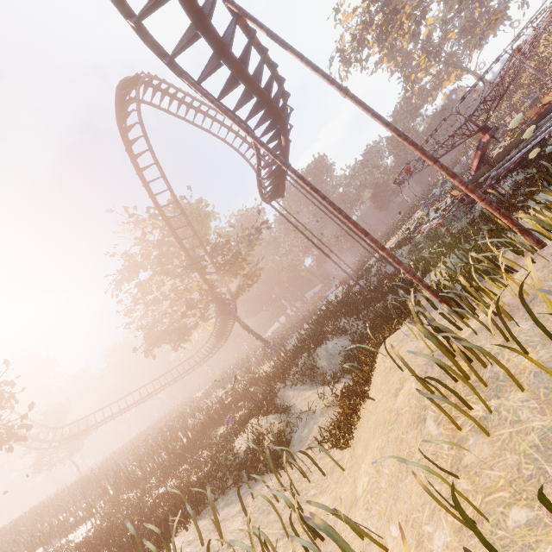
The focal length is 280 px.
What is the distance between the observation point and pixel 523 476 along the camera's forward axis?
2.41 metres

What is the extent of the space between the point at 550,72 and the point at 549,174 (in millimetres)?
32999

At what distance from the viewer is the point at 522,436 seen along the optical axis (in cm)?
269

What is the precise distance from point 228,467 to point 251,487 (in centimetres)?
107

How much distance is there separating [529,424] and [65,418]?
54078 mm

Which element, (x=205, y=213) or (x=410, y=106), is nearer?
(x=205, y=213)

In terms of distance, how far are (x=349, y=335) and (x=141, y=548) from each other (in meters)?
10.2

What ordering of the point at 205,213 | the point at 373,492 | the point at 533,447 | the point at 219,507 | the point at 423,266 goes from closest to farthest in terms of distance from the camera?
the point at 533,447 < the point at 373,492 < the point at 219,507 < the point at 423,266 < the point at 205,213

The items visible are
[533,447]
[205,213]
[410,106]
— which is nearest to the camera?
[533,447]

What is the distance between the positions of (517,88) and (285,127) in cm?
4564

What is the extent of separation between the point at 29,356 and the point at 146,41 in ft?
334

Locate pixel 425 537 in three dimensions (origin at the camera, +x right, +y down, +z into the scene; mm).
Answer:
(1530, 2677, 2822)

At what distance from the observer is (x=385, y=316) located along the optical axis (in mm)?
12805

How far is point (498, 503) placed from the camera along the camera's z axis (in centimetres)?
240

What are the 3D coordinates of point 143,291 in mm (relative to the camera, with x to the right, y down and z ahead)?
(-10793, 1301, 22500)

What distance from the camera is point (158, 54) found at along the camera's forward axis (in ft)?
22.4

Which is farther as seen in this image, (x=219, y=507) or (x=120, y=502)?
(x=120, y=502)

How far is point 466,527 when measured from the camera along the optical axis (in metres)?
2.50

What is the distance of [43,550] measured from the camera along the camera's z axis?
15.5 m

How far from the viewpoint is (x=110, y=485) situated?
17406 millimetres

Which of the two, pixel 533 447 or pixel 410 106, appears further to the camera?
pixel 410 106

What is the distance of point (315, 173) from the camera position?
71.1 m

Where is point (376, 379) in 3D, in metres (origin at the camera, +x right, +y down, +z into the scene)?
(2.72, 2.79, 7.48)
